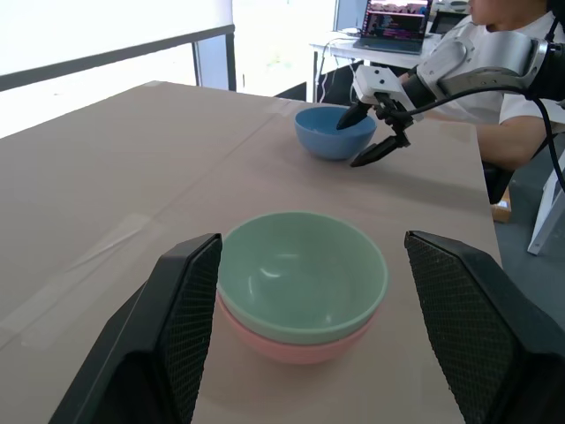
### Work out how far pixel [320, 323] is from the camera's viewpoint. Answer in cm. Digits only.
29.0

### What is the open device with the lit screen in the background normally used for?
Computing work, such as writing code

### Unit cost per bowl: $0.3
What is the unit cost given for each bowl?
The unit cost for each bowl is $0.3.

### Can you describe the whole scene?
A brown tabletop holds a green bowl stacked inside a pink bowl, framed by two dark gripper fingers. Farther back, a second robotic gripper is by a blue bowl. A person in light clothing sits at the right, and an open laptop stands on a white table in the background.

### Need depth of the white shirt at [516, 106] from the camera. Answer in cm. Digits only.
77.5

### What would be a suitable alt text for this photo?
A gripper hovers around a green bowl nested in a pink one, with another robot arm at a blue bowl behind.

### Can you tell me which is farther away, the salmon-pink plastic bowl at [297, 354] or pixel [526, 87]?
pixel [526, 87]

